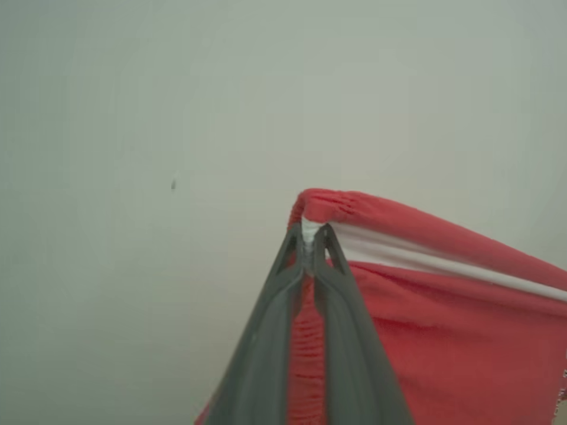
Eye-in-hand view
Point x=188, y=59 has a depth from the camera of 330 millimetres.
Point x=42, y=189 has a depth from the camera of 251 millimetres.
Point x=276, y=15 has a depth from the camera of 341 millimetres.
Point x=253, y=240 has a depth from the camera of 394 millimetres.
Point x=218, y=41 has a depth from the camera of 335 millimetres.
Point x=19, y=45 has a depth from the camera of 233 millimetres.
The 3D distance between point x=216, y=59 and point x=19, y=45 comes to 174 millimetres.
